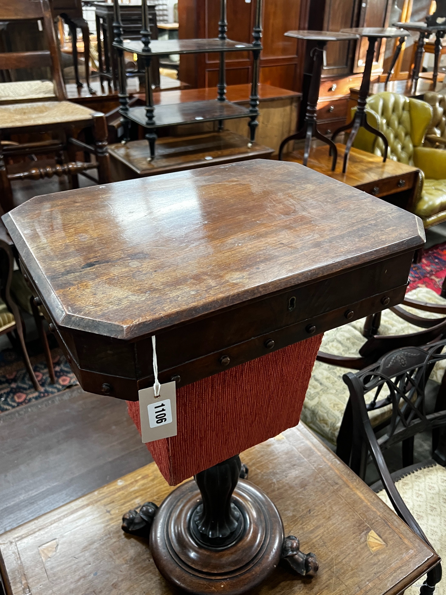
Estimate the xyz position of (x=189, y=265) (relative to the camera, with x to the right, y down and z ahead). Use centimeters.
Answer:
(-4, -4, 62)

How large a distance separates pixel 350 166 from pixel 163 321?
9.85 ft

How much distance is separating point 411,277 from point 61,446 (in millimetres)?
2440

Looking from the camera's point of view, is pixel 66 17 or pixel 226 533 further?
pixel 66 17

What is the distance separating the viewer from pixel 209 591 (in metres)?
0.93

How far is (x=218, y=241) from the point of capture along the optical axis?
0.69 meters

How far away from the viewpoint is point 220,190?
864 millimetres

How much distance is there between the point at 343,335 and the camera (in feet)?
6.18

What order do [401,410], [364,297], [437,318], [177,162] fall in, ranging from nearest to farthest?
[364,297] < [401,410] < [437,318] < [177,162]

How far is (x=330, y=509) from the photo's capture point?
44.0 inches

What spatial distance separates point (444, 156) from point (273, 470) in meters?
3.18

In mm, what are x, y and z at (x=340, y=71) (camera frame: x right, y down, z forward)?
(1055, -2038, 4234)

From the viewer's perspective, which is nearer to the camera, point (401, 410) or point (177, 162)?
point (401, 410)

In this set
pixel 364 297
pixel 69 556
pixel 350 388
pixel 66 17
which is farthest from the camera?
pixel 66 17

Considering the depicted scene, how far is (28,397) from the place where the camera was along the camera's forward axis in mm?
2076

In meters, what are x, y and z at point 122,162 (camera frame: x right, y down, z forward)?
(-0.54, -0.72, 2.53)

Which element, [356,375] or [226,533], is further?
[356,375]

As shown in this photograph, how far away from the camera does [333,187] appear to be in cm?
88

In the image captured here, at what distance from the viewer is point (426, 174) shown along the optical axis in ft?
12.1

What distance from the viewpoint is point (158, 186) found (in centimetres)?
87

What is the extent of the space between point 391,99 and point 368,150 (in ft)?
1.28

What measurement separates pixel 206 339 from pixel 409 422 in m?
0.96

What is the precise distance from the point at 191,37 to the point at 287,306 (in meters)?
3.41
